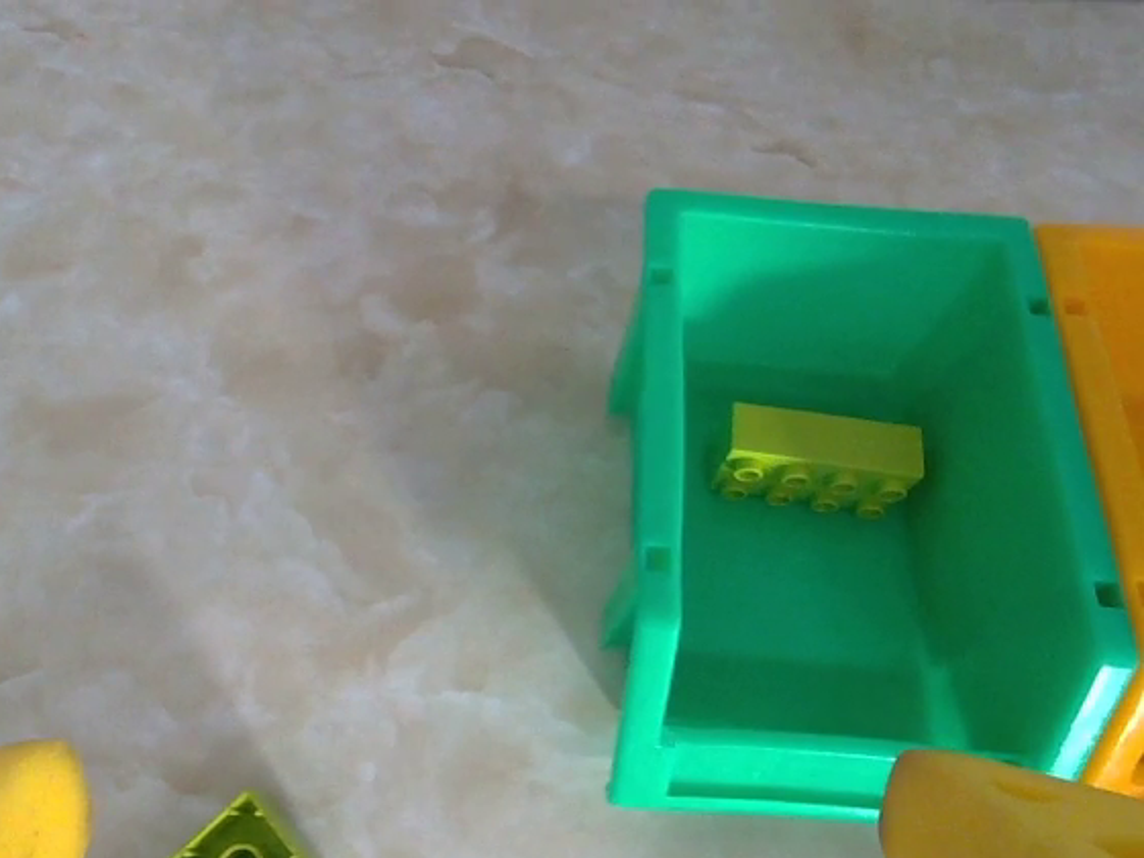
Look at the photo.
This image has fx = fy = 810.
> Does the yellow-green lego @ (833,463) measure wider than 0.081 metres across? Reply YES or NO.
NO
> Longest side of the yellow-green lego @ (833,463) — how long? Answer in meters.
Approx. 0.063 metres
